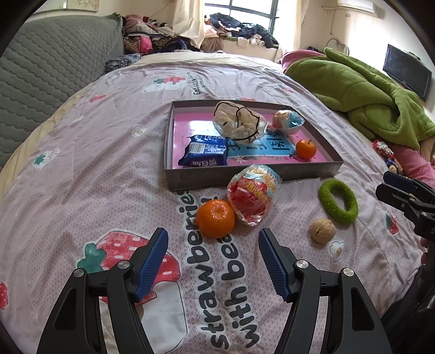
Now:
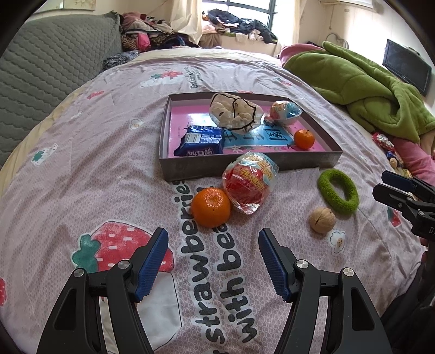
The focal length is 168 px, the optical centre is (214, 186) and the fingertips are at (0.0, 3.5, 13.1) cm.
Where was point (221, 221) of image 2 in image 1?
[226, 232]
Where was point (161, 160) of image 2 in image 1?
[166, 171]
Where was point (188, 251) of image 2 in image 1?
[194, 261]
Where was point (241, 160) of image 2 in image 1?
[246, 173]
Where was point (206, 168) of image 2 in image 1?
[210, 178]
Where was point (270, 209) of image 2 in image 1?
[273, 220]
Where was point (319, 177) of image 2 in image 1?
[320, 187]
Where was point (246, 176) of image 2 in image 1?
[251, 189]
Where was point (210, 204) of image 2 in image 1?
[215, 216]
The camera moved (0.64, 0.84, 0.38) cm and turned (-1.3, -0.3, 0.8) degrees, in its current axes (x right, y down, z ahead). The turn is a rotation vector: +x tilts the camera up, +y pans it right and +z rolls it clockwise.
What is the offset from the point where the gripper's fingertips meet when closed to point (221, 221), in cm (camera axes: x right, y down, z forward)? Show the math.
Match in image 1: (226, 232)
Lens distortion: small
With the camera's turn undone = (226, 232) rotated by (1.3, 0.3, -0.8) degrees = (227, 228)
Parallax in y = 228 - 221 = 7 px, too small to triangulate
Depth by eye ≈ 16.3 cm
Right of the camera = (x - centre x) × depth / focal length = (221 - 214) × 16.3 / 168 = 0.7 cm
Down from the camera = (y - centre y) × depth / focal length = (221 - 186) × 16.3 / 168 = 3.4 cm
From the fingertips = (right, down, depth) - fingertips = (0.7, 3.4, 16.3) - (0.0, 3.5, 13.1) = (0.7, -0.1, 3.2) cm
Between the fingers? no
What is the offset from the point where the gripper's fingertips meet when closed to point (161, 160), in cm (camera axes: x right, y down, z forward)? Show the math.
Match in image 1: (166, 171)
Lens distortion: small
With the camera's turn undone = (166, 171) rotated by (1.3, 0.3, -0.8) degrees = (167, 168)
Parallax in y = 168 - 160 = 8 px, too small to triangulate
Depth by eye ≈ 18.8 cm
Right of the camera ≈ -6.3 cm
Down from the camera ≈ -3.1 cm
From the fingertips = (right, down, depth) - fingertips = (-6.3, -3.1, 18.8) - (0.0, 3.5, 13.1) = (-6.3, -6.6, 5.7) cm
Between the fingers? no
